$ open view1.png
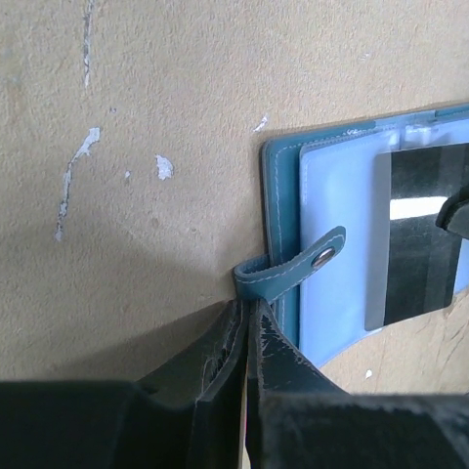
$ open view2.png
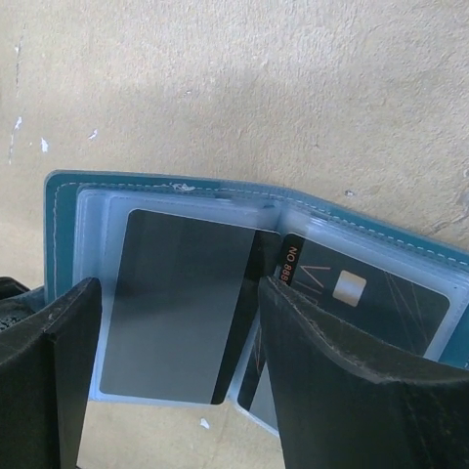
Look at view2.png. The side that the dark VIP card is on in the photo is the right.
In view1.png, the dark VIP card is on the right.
